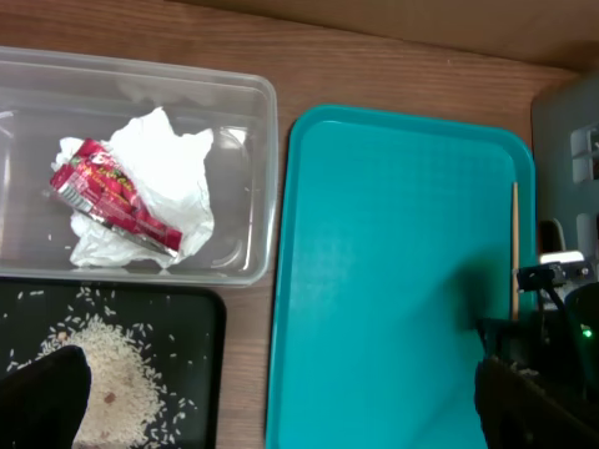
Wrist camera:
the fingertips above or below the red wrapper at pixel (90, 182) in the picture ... below
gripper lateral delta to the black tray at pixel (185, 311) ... 4.1 inches to the left
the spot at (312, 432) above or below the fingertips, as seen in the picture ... below
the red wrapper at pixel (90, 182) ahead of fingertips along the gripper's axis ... 11.2 inches
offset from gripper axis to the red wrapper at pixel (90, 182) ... 7.1 inches to the left, 2.3 inches down
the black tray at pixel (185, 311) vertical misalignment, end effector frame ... 7.6 inches down
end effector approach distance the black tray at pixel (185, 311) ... 10.6 inches
